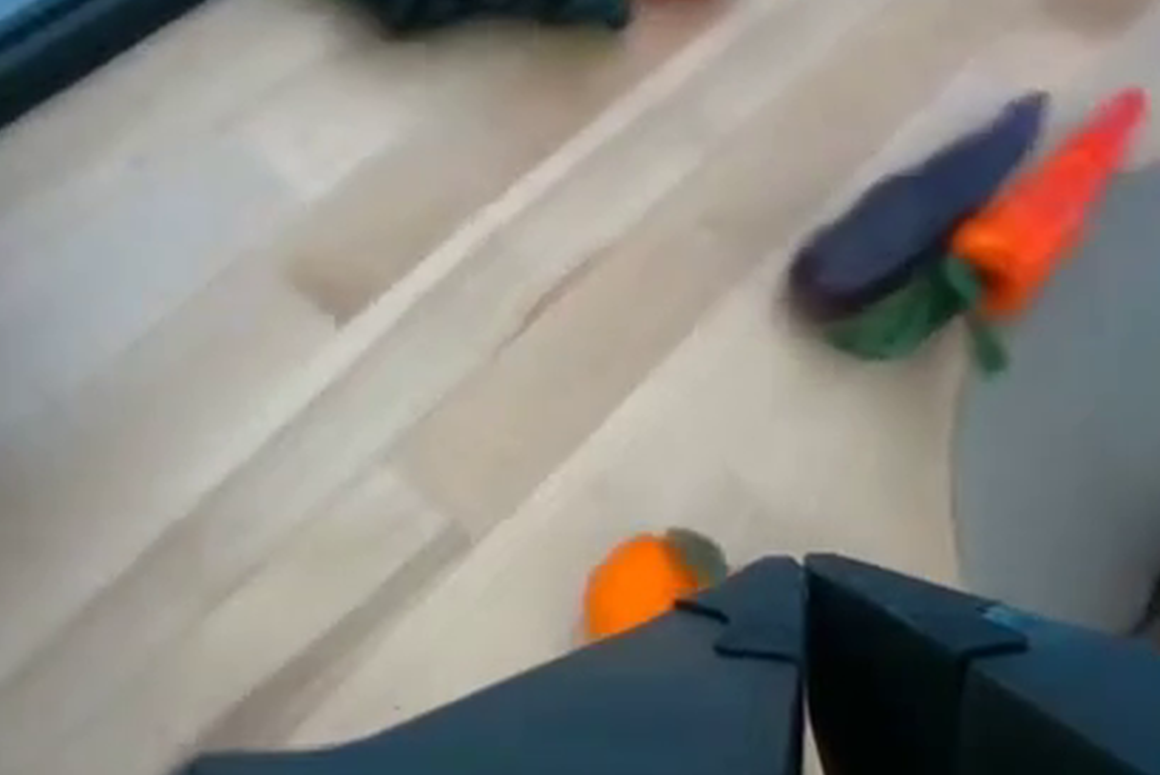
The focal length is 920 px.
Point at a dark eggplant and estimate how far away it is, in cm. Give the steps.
Location: (857, 259)
Opposite edges: (897, 173), (947, 234)
Size in the image = √((947 − 897)² + (234 − 173)²) = 79 px
Physical size ≈ 3.2 cm
Distance = focal length × physical size / size in the image = 920 × 3.2 / 79 = 37.3 cm
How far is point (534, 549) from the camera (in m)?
0.32
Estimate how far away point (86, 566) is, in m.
0.29
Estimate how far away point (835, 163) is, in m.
0.40
